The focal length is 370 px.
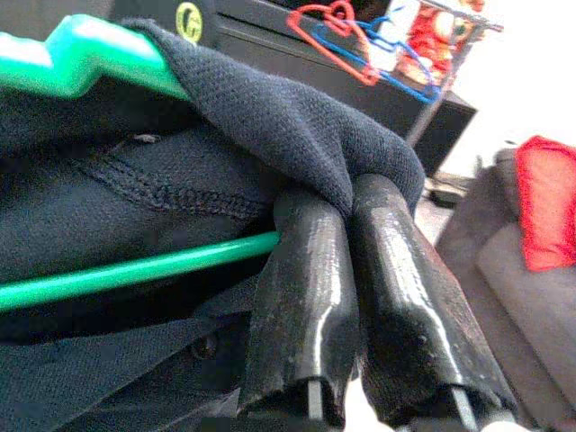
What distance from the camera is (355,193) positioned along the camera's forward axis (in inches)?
3.49

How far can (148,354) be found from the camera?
93 mm

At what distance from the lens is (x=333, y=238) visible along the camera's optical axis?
0.065 m

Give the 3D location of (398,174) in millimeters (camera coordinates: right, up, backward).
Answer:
(30, 11, -100)

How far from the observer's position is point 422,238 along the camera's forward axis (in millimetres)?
68

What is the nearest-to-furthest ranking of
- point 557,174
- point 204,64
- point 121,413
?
point 204,64 → point 121,413 → point 557,174

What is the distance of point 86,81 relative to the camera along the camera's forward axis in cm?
6.3

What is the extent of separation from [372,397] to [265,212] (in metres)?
0.048

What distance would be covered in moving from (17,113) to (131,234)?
0.031 m

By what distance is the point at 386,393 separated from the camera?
60 mm

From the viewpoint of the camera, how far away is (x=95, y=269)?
0.268ft

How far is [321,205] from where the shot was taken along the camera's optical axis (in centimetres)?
7.9

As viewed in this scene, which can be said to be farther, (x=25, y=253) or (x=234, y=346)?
(x=234, y=346)

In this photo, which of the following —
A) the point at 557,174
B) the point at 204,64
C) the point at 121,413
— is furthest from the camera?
the point at 557,174

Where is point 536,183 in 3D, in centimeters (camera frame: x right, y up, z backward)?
(61.1, 7.3, -88.8)

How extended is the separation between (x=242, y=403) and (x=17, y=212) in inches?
2.41

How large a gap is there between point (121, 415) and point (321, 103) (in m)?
0.100

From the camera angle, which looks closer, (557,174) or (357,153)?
(357,153)

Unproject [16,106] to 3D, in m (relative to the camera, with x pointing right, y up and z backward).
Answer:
(-0.050, 0.019, -0.065)

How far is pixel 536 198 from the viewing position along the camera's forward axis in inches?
34.80

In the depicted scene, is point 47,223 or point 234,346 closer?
point 47,223

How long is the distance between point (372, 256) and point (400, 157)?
1.82 inches
